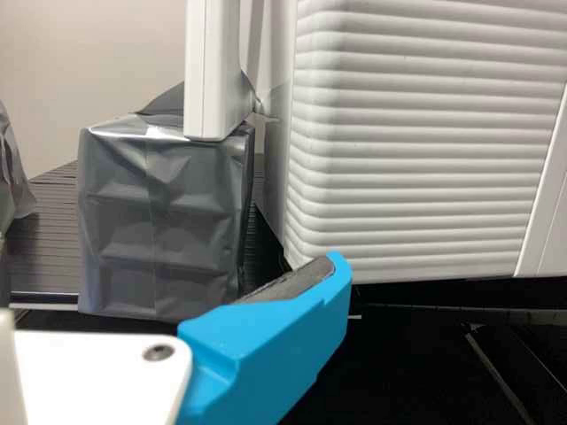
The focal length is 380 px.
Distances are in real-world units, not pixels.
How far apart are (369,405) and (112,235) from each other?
0.654 ft

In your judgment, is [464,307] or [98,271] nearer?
[98,271]

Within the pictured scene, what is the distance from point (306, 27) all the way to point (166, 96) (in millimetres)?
113

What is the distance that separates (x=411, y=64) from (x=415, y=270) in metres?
0.104

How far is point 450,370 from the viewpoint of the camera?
28.4cm

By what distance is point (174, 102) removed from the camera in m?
0.254

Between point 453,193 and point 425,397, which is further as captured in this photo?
point 425,397

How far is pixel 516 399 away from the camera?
0.269 meters

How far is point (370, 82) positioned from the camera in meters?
0.174

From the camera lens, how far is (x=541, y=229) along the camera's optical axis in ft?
0.667

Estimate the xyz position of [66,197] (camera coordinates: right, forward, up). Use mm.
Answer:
(-253, 454, 18)

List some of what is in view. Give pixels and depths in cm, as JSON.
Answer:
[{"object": "grey taped block", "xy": [160, 222], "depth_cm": 21.1}]

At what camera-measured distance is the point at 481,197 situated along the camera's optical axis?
196mm

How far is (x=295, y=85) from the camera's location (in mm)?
196

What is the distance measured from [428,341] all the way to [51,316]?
272 mm

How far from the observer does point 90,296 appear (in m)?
0.229

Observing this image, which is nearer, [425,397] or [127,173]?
[127,173]

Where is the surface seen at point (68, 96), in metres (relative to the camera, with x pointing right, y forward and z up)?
(-0.389, 0.711, 0.213)
